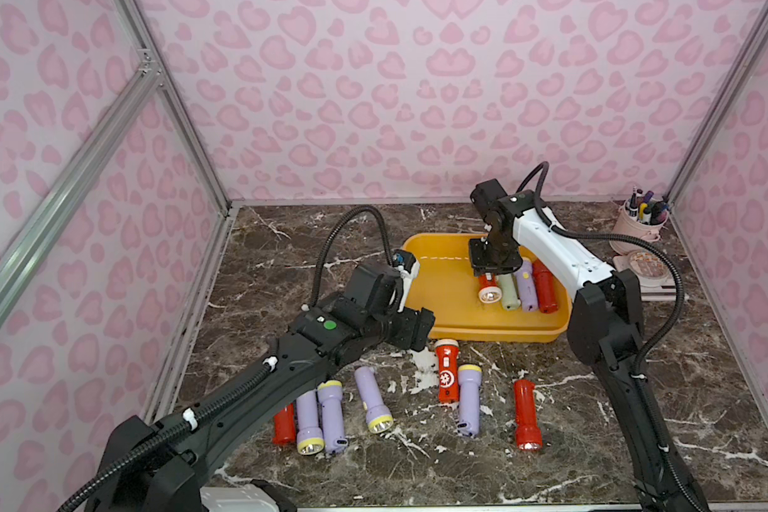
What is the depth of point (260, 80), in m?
1.001
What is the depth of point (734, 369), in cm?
93.4
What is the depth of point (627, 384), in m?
0.664
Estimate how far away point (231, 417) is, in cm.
46.2
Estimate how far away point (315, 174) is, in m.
1.204
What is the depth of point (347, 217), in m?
0.616
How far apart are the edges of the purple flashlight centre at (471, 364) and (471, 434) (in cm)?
12.5
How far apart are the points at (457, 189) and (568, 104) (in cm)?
34.5
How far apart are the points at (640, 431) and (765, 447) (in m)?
0.368
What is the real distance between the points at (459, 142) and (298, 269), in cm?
48.8
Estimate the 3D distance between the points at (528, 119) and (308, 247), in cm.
60.2
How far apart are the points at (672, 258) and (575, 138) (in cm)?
36.3
